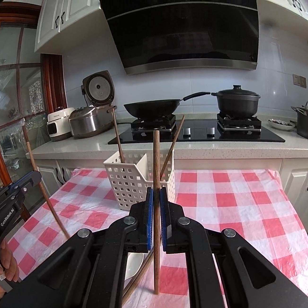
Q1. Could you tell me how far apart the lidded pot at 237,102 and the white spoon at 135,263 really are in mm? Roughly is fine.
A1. Just about 701 mm.

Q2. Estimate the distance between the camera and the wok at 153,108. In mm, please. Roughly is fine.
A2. The camera is 668 mm from the wok at 153,108.

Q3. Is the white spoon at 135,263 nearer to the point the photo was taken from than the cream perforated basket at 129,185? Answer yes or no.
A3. Yes

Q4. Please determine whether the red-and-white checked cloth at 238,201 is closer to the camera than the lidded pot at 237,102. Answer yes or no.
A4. Yes

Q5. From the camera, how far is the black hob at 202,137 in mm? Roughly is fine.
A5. I'd estimate 556 mm.

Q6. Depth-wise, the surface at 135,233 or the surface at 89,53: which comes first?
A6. That would be the surface at 135,233.

